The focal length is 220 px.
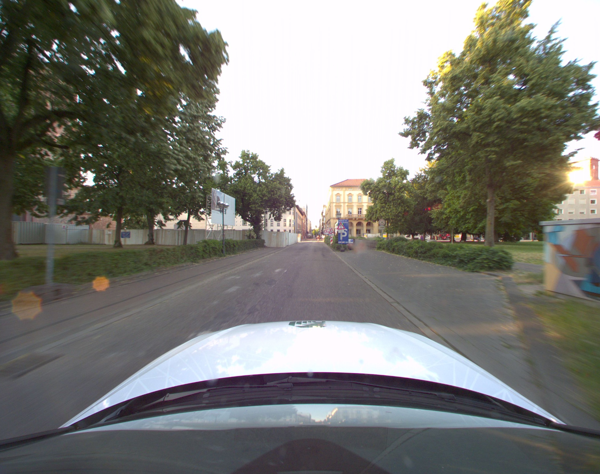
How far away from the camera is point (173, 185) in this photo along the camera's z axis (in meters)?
12.6

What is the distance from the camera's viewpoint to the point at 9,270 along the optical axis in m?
4.86

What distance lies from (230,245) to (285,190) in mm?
10596

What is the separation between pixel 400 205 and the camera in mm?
33902

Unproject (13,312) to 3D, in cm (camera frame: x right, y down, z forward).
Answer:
(-555, 145, 429)

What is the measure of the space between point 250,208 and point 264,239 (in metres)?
4.68

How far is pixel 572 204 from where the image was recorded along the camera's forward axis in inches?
2754

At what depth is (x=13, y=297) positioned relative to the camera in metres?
4.85

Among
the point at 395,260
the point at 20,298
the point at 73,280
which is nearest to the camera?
the point at 20,298

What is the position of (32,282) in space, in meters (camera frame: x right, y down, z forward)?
(-6.36, 1.08, 5.25)

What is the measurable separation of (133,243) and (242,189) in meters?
18.1

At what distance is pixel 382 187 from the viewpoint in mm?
34369

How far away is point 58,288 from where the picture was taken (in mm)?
5131

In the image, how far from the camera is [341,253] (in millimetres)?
20659

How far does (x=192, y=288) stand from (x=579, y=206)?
4307 inches

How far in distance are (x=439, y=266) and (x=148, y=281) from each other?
11.9 metres

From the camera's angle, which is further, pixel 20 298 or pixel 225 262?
pixel 225 262

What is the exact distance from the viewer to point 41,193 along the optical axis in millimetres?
12052

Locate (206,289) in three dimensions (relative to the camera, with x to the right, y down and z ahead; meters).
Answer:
(-2.93, 1.60, 6.74)

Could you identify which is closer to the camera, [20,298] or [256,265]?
[20,298]

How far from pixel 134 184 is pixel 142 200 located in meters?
4.00

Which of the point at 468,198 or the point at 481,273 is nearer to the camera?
the point at 481,273

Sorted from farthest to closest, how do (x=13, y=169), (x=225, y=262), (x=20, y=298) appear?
(x=225, y=262) → (x=13, y=169) → (x=20, y=298)
